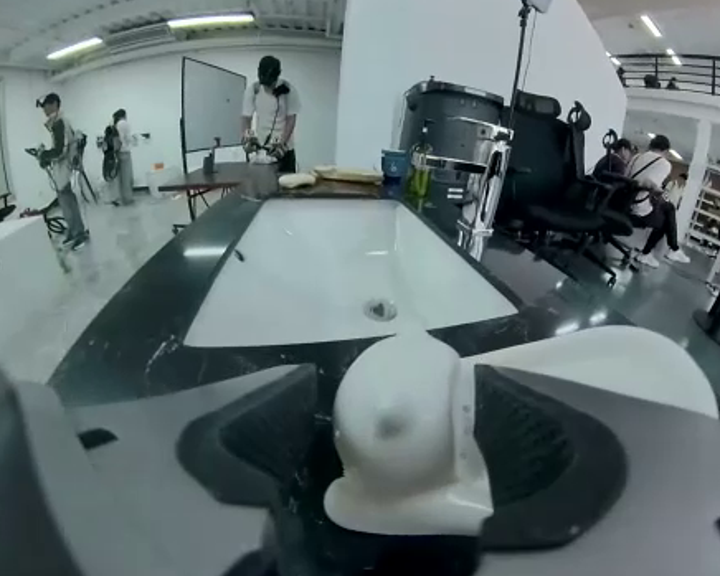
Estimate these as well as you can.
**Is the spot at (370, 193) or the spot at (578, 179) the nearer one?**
the spot at (370, 193)

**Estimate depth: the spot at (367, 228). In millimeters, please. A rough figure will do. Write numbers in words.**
five hundred seventy-six millimetres

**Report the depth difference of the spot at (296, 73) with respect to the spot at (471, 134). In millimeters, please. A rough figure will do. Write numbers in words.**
two thousand three hundred forty-seven millimetres

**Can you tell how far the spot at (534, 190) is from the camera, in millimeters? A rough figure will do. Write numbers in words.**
one thousand two hundred twenty-six millimetres

